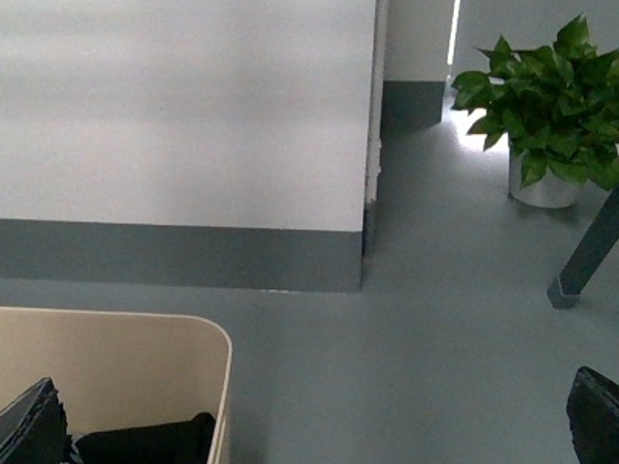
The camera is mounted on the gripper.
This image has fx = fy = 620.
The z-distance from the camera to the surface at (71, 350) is sixty centimetres.
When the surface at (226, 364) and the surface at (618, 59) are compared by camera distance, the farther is the surface at (618, 59).
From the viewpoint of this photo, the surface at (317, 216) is ninety-eight centimetres away.
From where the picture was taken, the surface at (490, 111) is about one hundred thirty-one centimetres away.
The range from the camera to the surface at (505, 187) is one hundred forty-six centimetres.
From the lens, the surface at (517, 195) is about one hundred forty centimetres away.
